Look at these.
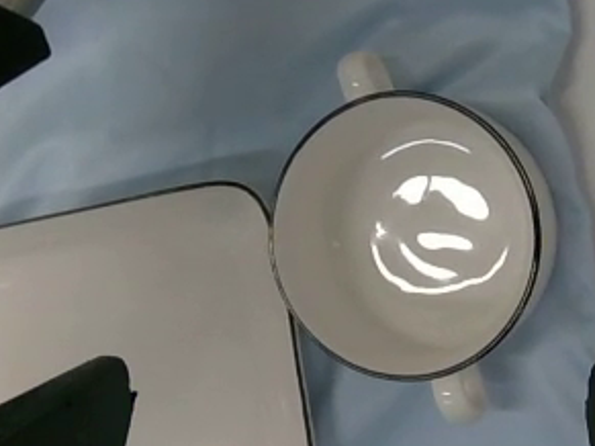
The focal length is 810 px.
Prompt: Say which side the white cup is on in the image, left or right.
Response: right

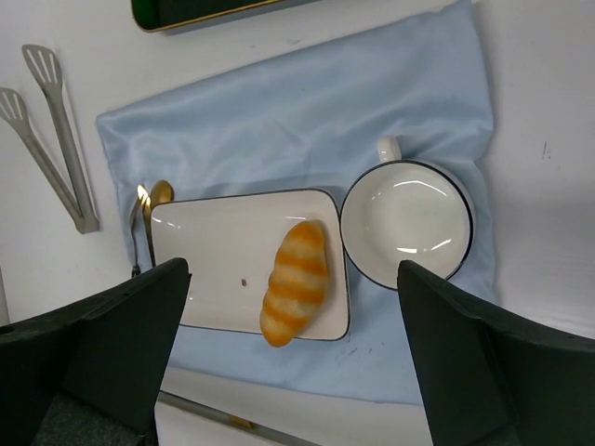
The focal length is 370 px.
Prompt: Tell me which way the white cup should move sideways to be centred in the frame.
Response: left

